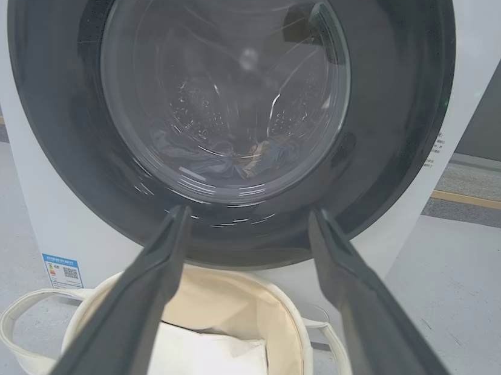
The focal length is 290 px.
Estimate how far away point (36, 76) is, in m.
0.33
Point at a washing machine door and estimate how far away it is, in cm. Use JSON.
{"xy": [55, 124], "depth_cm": 36.0}
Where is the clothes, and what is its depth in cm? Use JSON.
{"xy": [250, 157], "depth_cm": 45.9}
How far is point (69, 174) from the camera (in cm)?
38.8
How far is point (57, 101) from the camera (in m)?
0.35
